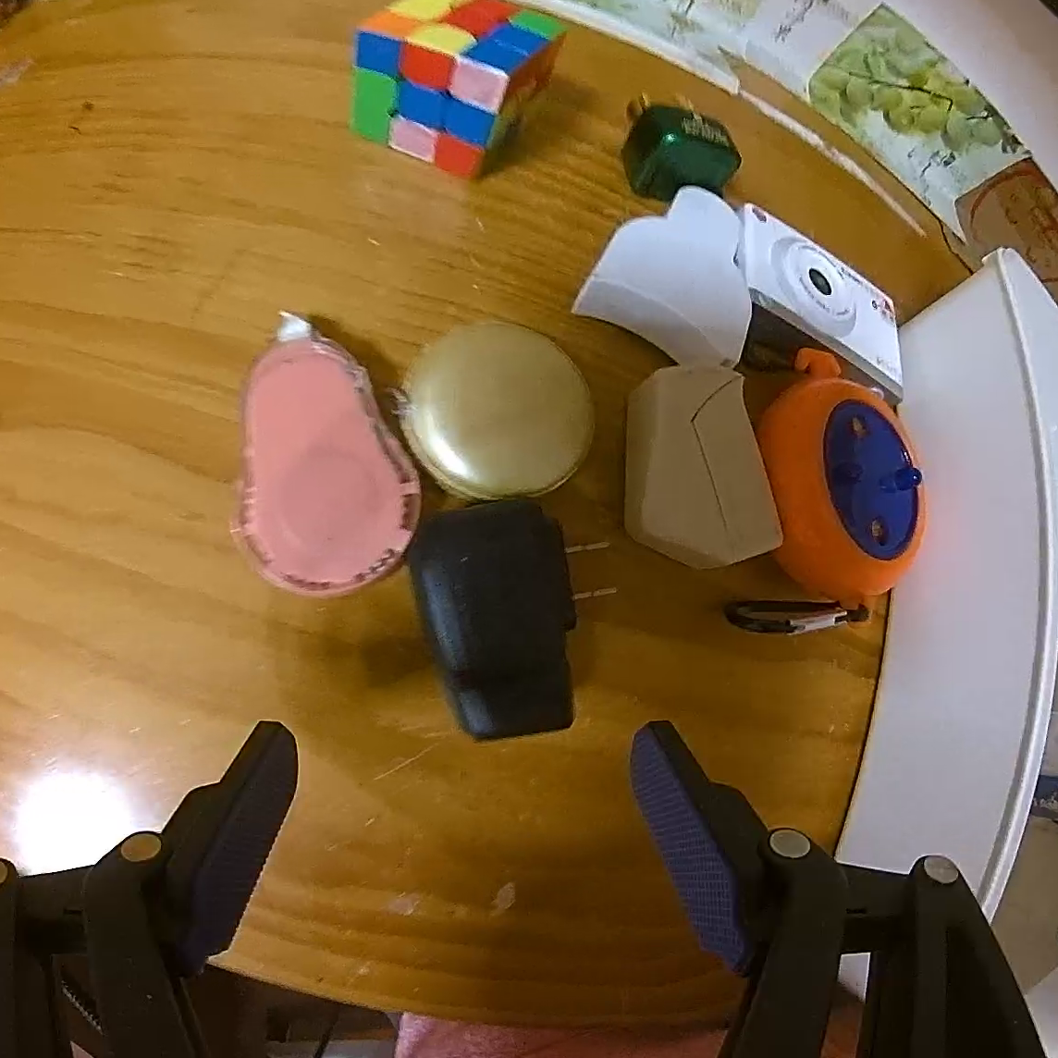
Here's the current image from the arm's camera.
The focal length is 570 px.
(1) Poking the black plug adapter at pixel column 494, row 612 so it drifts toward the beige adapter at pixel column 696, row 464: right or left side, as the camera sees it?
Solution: left
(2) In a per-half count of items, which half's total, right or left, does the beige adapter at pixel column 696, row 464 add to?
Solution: right
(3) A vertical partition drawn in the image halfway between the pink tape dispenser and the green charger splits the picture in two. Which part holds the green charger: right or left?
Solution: right
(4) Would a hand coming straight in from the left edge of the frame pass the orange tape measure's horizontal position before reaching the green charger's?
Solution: no
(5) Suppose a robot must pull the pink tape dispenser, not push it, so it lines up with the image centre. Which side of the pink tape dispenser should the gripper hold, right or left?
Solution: right
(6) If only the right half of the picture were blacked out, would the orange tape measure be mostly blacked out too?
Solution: yes
